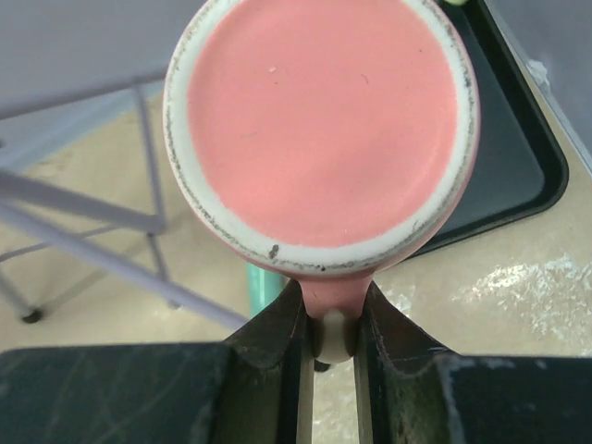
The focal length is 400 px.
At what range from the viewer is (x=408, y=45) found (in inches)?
2.87

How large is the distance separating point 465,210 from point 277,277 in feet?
0.63

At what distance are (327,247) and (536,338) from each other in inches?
13.28

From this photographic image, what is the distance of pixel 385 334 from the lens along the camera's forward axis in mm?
83

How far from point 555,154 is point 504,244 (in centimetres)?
9.1

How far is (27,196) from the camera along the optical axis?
0.31m

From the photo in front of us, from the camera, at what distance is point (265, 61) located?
78 mm

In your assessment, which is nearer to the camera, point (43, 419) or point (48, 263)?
point (43, 419)

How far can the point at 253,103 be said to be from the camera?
0.253 ft

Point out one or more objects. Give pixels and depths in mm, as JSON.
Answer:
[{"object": "pink mug", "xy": [323, 125], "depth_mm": 75}, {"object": "black tray", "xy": [516, 177], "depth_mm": 358}]

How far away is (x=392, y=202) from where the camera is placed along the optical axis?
0.235 ft

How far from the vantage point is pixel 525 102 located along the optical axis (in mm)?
351

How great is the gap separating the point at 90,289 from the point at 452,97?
525 mm

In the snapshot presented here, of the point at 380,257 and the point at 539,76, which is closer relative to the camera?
the point at 380,257

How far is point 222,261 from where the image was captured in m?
0.45

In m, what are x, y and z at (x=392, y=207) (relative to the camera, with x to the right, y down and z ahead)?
(0.018, -0.003, 0.072)

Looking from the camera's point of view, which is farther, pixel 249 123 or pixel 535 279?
pixel 535 279

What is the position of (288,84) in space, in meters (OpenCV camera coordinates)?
(-0.001, -0.026, 0.076)
